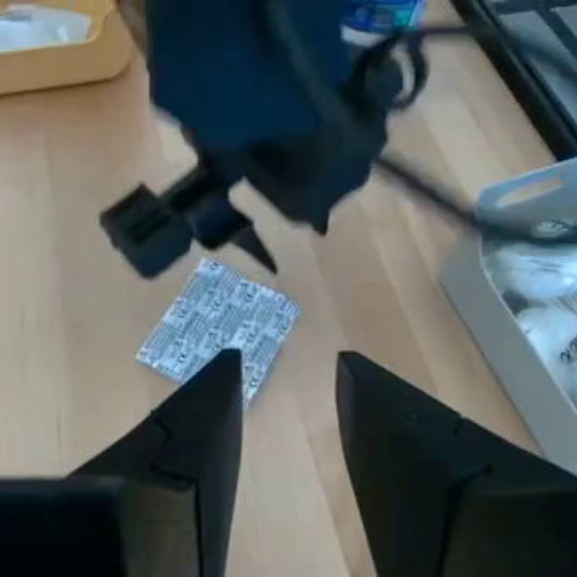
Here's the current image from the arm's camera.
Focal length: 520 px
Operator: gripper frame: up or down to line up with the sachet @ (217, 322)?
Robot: down
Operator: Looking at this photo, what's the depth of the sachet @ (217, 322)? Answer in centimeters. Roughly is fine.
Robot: 36 cm
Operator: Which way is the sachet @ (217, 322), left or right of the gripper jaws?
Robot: left
